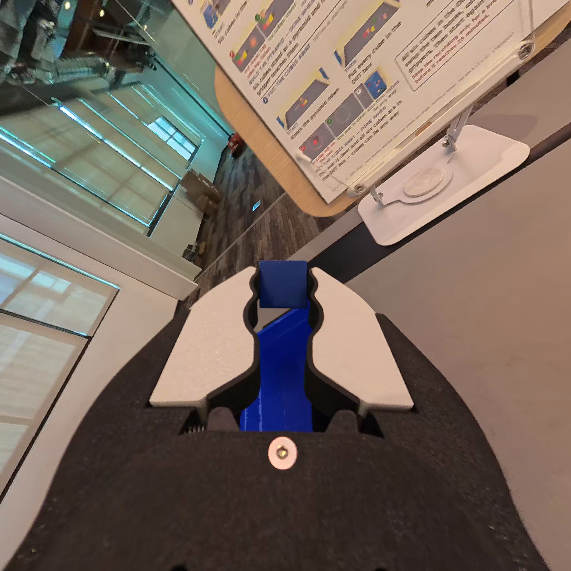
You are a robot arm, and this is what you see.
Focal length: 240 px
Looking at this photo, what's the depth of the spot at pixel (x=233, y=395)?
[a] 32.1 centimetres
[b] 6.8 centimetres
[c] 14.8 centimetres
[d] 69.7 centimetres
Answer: b
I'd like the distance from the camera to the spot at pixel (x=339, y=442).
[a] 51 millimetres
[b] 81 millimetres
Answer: a
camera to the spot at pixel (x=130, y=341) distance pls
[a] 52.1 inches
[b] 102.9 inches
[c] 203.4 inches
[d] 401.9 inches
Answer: b
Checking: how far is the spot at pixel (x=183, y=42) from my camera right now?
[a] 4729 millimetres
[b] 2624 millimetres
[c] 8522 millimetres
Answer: a
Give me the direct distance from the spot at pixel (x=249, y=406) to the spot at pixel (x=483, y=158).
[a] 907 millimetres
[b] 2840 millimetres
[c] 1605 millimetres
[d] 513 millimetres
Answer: d
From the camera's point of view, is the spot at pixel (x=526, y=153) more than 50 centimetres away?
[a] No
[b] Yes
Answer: a
